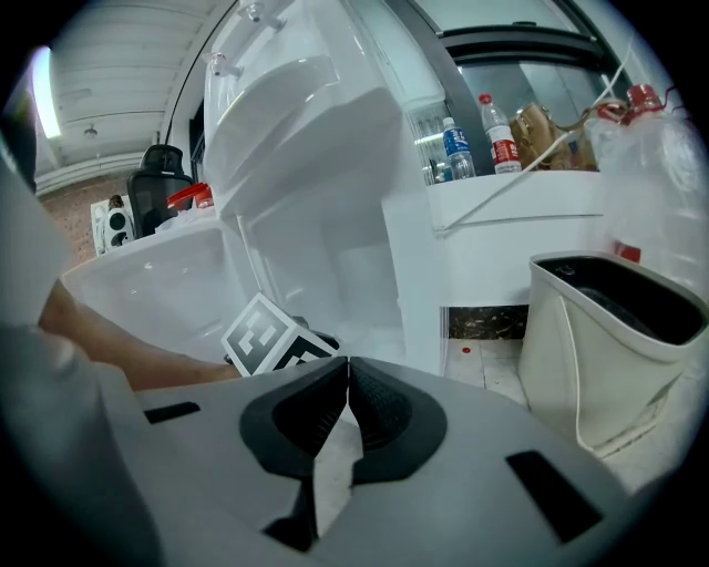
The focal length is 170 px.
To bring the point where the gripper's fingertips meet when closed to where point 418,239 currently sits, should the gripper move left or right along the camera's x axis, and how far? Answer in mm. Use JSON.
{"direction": "right", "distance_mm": 59}

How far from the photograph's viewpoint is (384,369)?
0.09 m

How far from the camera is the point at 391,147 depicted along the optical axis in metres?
0.11

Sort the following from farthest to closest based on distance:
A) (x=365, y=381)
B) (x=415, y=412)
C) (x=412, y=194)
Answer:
1. (x=412, y=194)
2. (x=365, y=381)
3. (x=415, y=412)

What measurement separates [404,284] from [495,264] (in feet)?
0.93

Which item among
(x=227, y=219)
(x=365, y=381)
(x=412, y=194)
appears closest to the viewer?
(x=365, y=381)

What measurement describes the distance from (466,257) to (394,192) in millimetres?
279

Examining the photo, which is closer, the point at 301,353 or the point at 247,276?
the point at 301,353

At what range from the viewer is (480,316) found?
32.6 cm

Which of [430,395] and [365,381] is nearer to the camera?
[430,395]

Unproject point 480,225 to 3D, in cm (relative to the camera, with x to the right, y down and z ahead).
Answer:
(25.2, -10.7, 28.0)

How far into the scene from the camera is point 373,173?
0.12 m

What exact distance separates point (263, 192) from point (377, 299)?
0.29 meters

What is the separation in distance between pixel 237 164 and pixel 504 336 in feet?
1.88

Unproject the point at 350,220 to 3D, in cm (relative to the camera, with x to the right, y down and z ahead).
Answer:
(-0.7, -11.7, 32.8)

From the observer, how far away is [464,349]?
13.16 inches

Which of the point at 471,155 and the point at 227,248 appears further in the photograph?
the point at 471,155

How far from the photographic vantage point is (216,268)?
0.23 meters

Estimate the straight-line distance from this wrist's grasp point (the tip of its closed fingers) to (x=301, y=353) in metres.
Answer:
0.04

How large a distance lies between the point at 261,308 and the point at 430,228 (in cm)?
15.9

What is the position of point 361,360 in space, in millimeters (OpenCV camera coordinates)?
(5, 50, 97)

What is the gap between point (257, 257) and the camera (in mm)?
262

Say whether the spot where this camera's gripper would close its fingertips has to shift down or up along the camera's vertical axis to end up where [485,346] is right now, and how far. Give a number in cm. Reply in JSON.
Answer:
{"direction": "down", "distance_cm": 10.4}

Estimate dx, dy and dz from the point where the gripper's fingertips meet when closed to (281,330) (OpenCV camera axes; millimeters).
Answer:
(-50, -12, 17)

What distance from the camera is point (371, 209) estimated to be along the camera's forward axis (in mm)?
298

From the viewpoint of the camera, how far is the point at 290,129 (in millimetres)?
98

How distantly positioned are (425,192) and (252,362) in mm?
188
